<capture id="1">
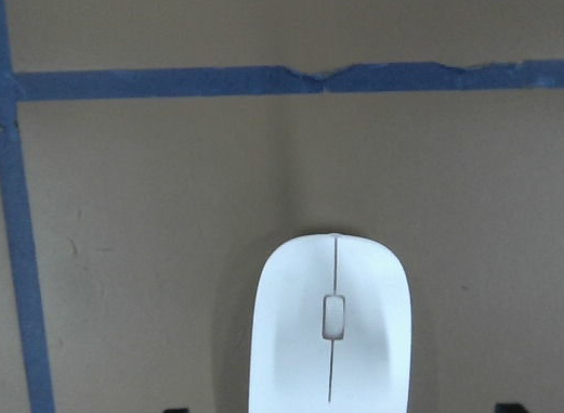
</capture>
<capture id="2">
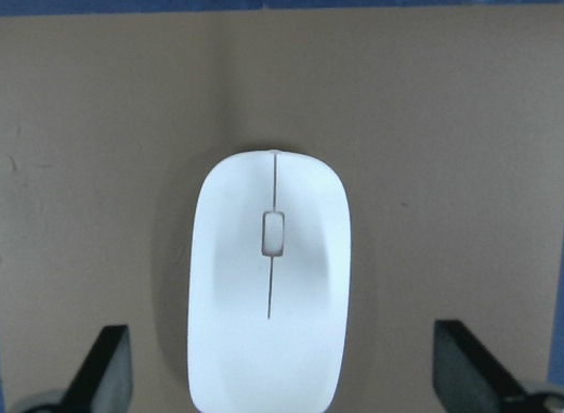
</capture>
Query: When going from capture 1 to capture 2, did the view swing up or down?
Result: down
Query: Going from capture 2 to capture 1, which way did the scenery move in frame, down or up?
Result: down
